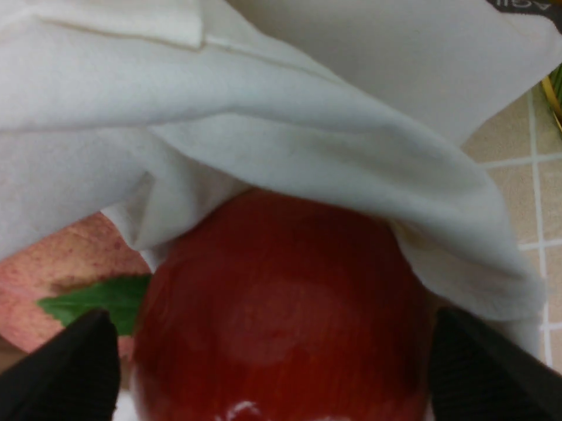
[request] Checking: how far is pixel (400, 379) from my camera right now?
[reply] 106 millimetres
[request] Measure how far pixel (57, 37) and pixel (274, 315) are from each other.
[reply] 62 millimetres
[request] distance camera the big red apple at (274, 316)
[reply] 100 millimetres
